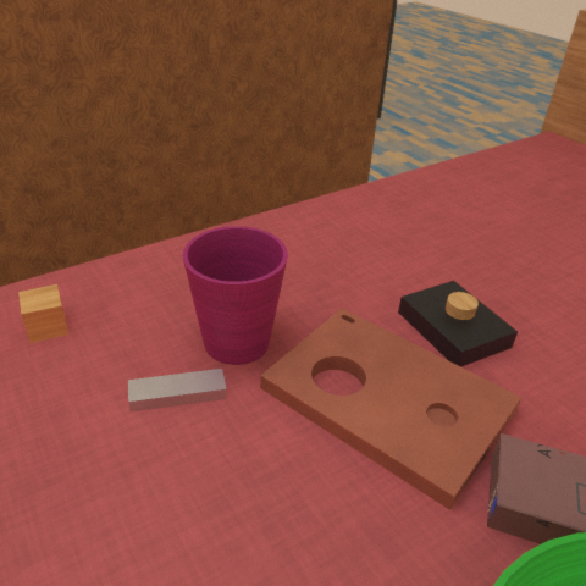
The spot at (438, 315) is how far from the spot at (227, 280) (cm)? 16
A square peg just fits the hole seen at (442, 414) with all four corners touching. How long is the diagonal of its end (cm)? 2
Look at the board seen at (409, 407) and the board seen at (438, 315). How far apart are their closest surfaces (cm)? 1
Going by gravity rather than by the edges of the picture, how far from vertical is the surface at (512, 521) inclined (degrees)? 0
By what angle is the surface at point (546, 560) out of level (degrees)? 64
